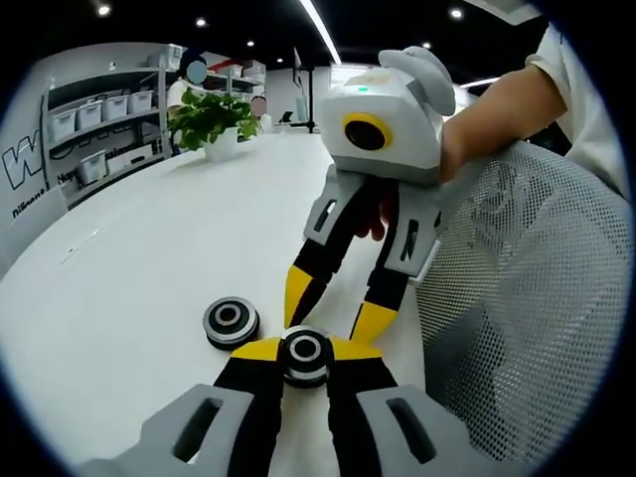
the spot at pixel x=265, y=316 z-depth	16 cm
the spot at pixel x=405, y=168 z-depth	11 cm
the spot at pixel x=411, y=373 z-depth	12 cm
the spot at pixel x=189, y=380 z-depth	11 cm
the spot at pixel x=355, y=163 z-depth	13 cm
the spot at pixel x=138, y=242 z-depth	24 cm
